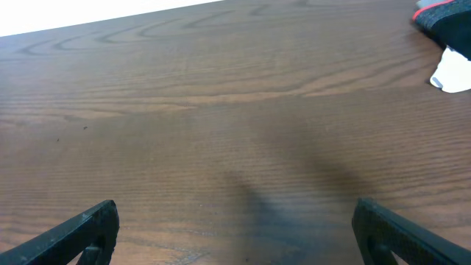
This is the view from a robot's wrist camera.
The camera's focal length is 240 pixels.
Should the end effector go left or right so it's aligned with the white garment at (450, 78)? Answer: Pretty sure it's right.
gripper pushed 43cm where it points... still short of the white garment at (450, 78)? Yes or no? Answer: no
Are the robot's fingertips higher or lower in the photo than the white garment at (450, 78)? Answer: The robot's fingertips are lower in the photo.
